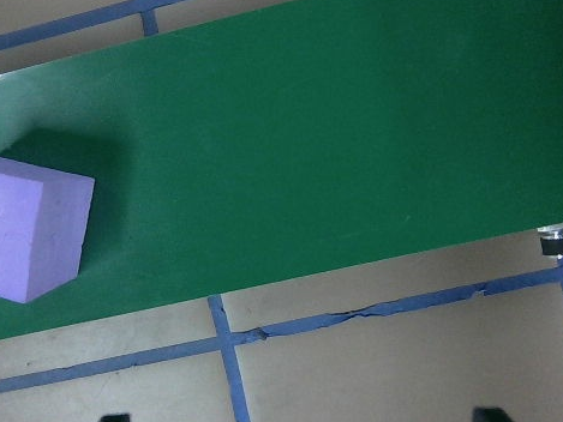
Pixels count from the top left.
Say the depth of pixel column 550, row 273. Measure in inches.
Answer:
It's about 15.3 in away.
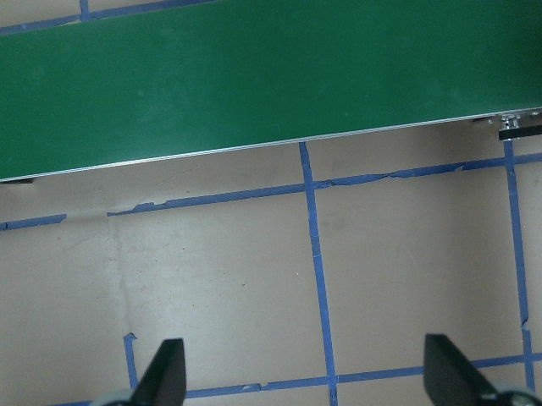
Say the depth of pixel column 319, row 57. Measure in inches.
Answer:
It's about 15.8 in away.
